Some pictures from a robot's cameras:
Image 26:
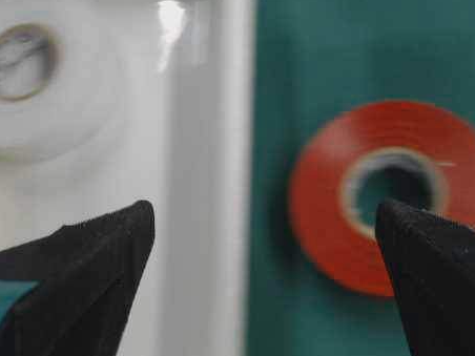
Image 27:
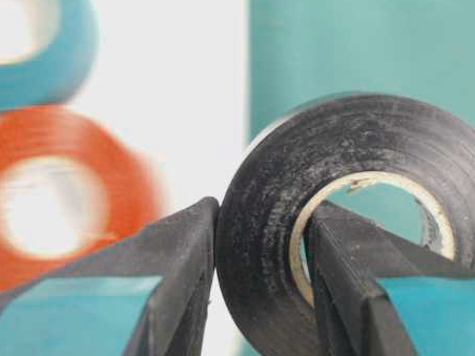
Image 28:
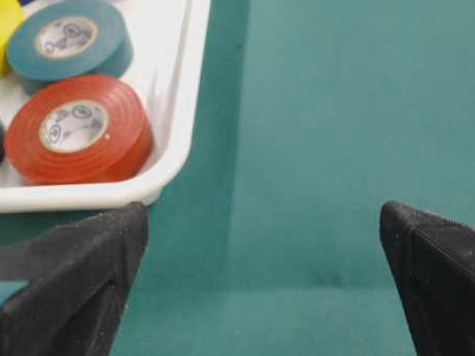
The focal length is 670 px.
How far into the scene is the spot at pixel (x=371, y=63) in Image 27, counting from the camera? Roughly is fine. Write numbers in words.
two hundred fifty-two millimetres
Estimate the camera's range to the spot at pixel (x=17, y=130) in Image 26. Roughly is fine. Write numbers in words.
two hundred seventy-eight millimetres
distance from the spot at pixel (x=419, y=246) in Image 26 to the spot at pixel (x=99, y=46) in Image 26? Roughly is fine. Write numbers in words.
one hundred ninety-eight millimetres
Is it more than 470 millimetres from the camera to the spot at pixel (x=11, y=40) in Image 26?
no
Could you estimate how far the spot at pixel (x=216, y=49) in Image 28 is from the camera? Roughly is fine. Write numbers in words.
four hundred four millimetres
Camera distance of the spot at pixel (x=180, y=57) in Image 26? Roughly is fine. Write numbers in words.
two hundred ninety-six millimetres
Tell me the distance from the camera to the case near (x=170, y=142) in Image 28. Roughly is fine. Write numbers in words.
three hundred seven millimetres
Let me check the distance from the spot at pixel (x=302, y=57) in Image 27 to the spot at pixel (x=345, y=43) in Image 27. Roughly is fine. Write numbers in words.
seventeen millimetres
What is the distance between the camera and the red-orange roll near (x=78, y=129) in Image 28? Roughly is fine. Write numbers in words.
three hundred seventy-four millimetres
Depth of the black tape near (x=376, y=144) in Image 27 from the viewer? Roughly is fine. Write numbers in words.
one hundred thirty-three millimetres
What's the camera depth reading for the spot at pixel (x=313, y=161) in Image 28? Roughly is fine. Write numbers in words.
three hundred forty millimetres
